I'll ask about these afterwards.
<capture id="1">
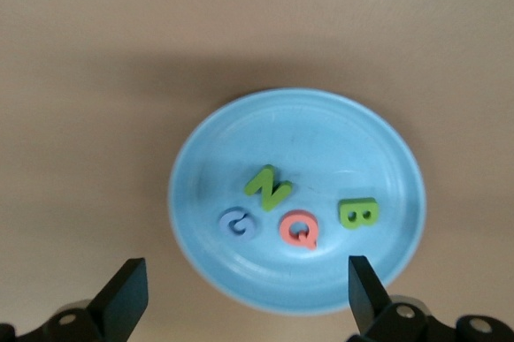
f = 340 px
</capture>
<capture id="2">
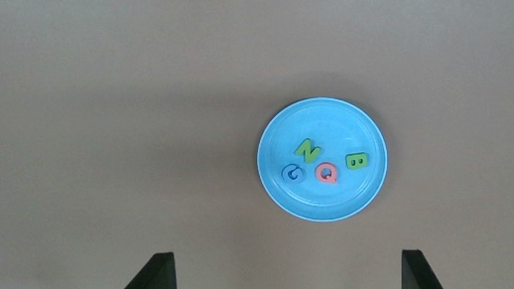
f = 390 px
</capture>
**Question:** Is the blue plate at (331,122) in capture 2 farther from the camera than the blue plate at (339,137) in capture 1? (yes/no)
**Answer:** Yes.

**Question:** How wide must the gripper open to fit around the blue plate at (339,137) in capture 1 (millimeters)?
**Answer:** 197 mm.

